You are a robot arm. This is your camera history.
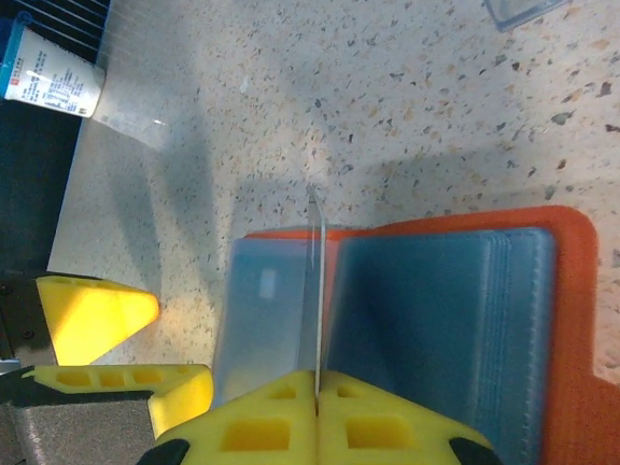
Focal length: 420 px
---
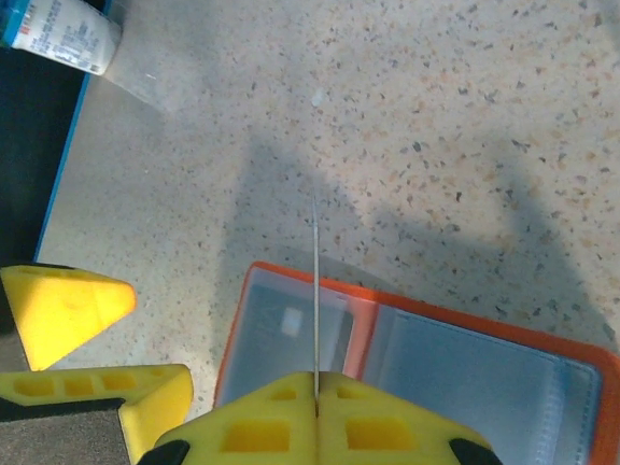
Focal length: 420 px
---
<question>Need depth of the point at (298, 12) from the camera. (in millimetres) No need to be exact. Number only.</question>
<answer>251</answer>
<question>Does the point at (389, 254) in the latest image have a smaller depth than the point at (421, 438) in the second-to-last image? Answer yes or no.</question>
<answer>No</answer>
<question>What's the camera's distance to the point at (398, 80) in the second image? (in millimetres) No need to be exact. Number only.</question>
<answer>185</answer>
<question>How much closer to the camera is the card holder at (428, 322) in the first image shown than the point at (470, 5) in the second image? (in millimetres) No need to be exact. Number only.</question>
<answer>61</answer>
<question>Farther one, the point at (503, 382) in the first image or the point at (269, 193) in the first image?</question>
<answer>point at (269, 193) in the first image</answer>
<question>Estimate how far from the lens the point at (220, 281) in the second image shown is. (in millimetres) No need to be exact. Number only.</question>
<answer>244</answer>
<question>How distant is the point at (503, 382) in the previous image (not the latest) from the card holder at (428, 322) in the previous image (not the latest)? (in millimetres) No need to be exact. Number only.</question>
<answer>22</answer>
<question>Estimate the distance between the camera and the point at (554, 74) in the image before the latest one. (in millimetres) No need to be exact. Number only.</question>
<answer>103</answer>
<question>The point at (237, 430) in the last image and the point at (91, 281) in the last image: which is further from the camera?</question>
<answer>point at (91, 281) in the last image</answer>
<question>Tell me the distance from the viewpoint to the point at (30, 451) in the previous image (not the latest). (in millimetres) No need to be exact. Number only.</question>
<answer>116</answer>
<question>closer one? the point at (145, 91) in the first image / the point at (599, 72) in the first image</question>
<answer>point at (599, 72) in the first image</answer>
